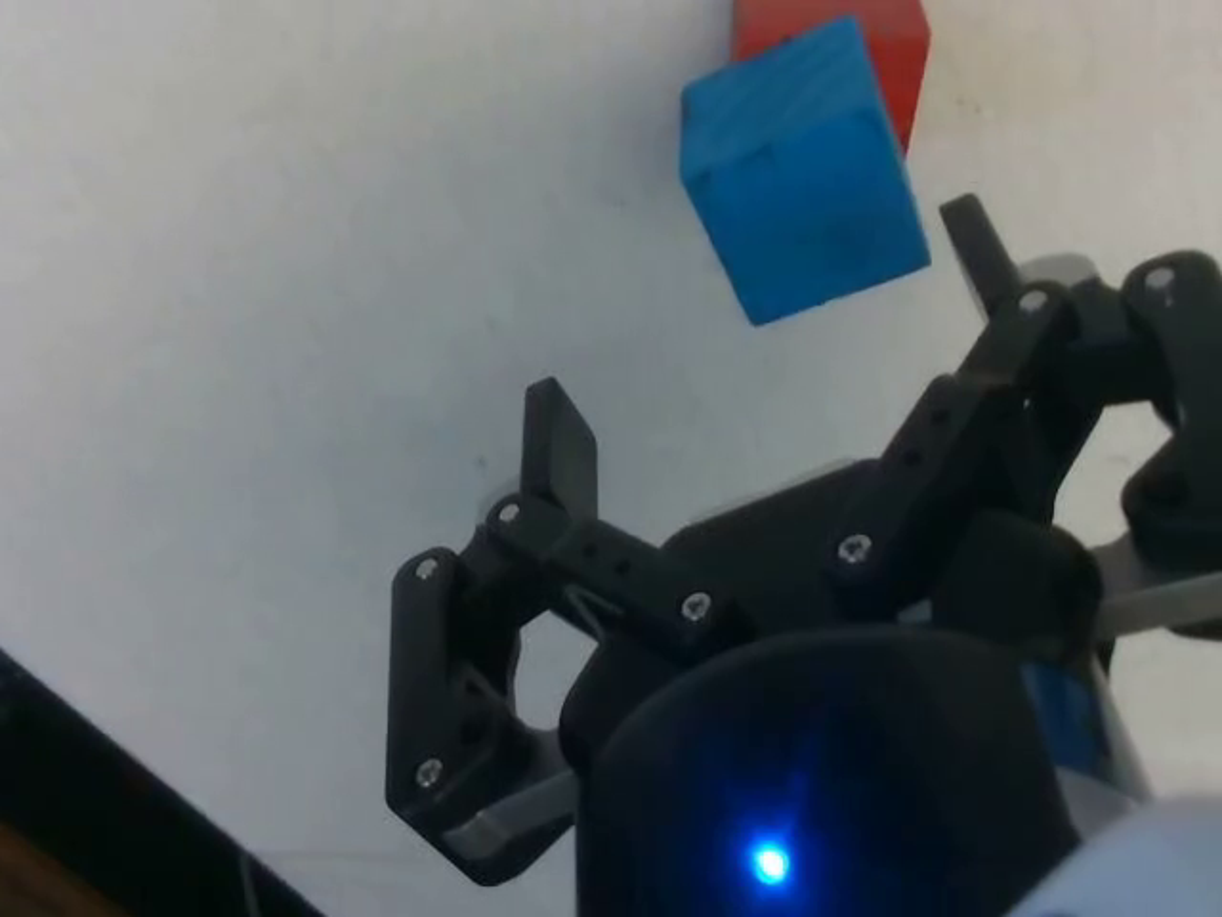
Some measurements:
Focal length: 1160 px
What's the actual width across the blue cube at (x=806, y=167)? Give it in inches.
1.9
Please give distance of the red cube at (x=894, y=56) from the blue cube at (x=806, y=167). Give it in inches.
2.3
